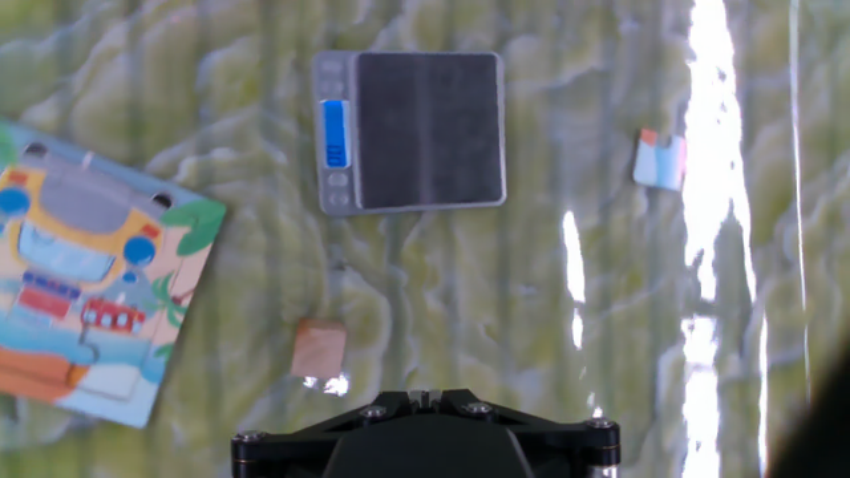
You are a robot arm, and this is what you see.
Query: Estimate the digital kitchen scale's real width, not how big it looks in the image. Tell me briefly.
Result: About 12.8 centimetres, judging by the image.
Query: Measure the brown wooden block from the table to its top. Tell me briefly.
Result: It's 2.8 centimetres tall.
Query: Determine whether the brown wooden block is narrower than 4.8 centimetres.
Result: Yep
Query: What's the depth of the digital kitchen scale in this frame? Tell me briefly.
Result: It's about 40.1 centimetres away.
